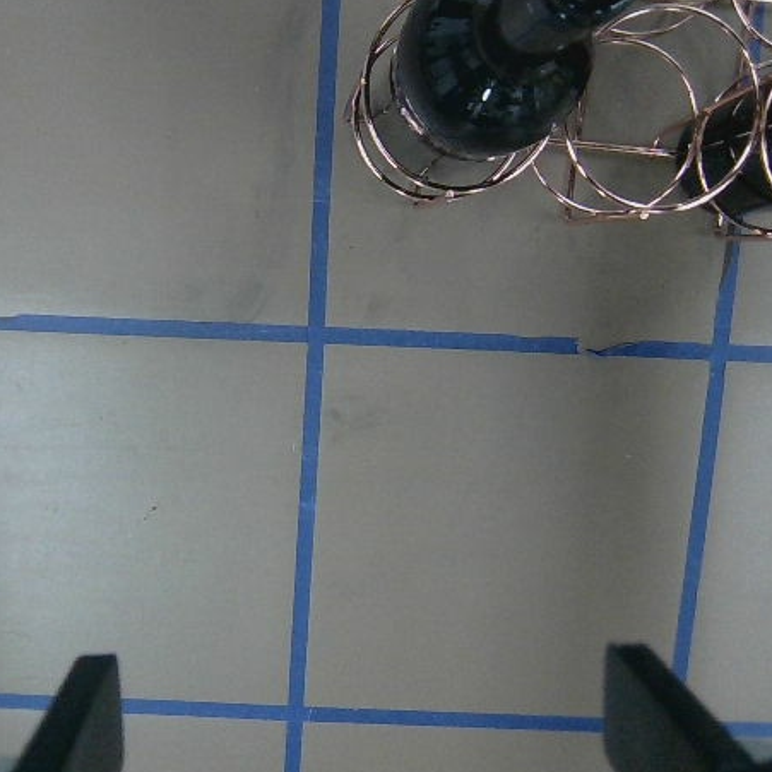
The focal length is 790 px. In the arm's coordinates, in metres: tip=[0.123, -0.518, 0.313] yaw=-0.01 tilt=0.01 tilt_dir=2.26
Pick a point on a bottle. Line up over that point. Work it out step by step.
Bottle: pixel (493, 43)
Spot straight below the gripper: (325, 427)
Offset right in the image ~ 0.053 m
Offset up in the image ~ 0.159 m
Image right, in the arm's axes = (cos(yaw), sin(yaw)) = (cos(-0.01), sin(-0.01)) = (1.000, -0.010)
Image up, in the arm's axes = (-sin(yaw), cos(yaw)) = (0.010, 1.000)
Move = offset right * image right + offset up * image up = 0.053 * (1.000, -0.010) + 0.159 * (0.010, 1.000) = (0.055, 0.158) m
Target = tip + move = (0.123, -0.518) + (0.055, 0.158) = (0.178, -0.360) m
Distance to move = sqrt(0.055**2 + 0.158**2) = 0.167 m
Lined up already (within 0.02 m)? 0.167 >= 0.02, so no
